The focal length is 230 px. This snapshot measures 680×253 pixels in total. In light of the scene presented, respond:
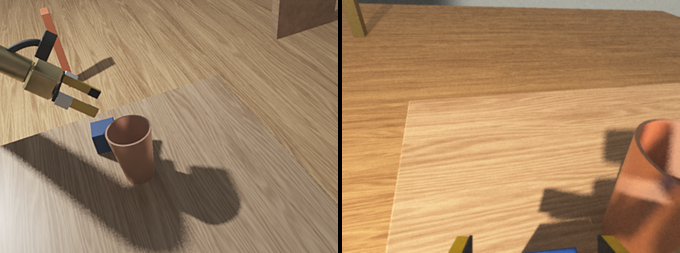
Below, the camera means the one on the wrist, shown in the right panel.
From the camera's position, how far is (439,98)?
1.728 meters

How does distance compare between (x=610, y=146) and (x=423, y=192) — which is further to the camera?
(x=610, y=146)

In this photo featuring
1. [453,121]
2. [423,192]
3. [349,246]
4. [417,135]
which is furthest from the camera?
[349,246]

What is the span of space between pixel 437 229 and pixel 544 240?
4.04 inches

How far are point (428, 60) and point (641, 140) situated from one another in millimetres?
2323

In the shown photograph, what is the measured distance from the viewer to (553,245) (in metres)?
0.217

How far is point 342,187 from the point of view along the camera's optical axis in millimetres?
1078

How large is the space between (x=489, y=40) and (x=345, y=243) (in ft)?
8.056

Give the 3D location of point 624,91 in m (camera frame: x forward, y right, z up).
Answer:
(0.467, 0.229, 0.071)

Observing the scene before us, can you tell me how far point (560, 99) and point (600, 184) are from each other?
191 millimetres

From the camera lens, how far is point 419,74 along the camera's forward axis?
2001mm

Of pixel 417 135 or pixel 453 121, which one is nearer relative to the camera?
pixel 417 135

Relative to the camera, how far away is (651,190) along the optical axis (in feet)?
0.507

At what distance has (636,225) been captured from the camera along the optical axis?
0.592 ft

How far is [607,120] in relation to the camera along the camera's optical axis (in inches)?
15.03

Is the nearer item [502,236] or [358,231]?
[502,236]

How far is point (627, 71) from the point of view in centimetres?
237.2

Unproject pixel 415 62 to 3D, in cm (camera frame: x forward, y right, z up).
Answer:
(217.4, -90.1, 60.3)

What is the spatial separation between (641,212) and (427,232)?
0.607 ft

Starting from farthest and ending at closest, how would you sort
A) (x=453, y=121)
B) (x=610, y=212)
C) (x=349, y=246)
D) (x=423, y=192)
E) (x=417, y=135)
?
(x=349, y=246) → (x=453, y=121) → (x=417, y=135) → (x=423, y=192) → (x=610, y=212)

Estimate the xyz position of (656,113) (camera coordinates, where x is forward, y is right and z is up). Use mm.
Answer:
(411, 259, 23)

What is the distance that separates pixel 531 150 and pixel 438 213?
5.58 inches

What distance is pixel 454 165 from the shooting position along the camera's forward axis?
28.4 cm
